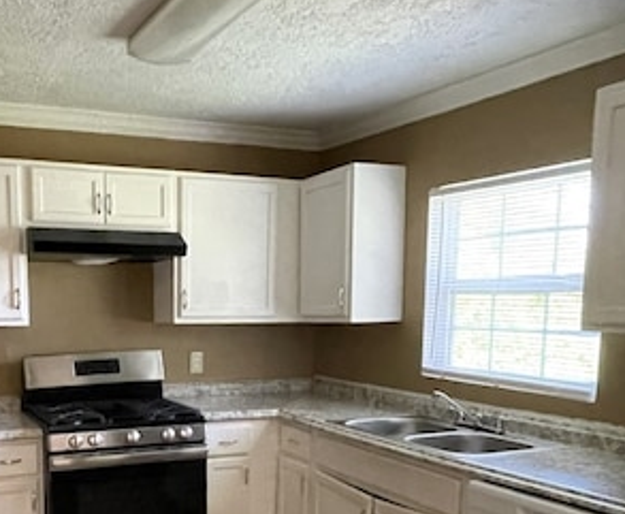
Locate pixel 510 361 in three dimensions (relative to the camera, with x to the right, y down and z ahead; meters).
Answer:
(0.87, 0.47, 3.09)

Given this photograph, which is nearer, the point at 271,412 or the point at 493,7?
the point at 493,7

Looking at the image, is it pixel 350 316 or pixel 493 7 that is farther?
pixel 350 316

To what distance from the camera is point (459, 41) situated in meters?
2.82

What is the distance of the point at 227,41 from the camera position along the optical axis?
277 centimetres

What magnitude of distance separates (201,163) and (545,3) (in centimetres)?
223

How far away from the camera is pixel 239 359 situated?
4.21 m

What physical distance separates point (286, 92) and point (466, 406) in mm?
1722

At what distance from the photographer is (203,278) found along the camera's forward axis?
3.76 metres

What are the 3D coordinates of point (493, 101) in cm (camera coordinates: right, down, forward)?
(79, -67, 325)

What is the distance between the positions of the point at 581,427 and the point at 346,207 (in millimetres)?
1576

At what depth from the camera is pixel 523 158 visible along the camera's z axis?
3.07 meters

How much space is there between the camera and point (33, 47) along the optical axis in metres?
2.80

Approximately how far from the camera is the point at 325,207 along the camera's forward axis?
12.6 feet

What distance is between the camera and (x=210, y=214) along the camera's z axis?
379 cm

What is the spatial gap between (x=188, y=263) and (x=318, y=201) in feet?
2.58

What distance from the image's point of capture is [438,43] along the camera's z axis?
2.84m

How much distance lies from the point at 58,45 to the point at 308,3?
40.6 inches

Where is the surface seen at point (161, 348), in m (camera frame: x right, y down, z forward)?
(-0.88, 0.54, 3.96)

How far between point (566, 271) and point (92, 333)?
8.03ft

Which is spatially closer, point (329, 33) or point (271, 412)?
point (329, 33)

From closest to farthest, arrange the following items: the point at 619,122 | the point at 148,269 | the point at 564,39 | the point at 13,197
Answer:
1. the point at 619,122
2. the point at 564,39
3. the point at 13,197
4. the point at 148,269

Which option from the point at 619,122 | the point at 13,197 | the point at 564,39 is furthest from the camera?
the point at 13,197
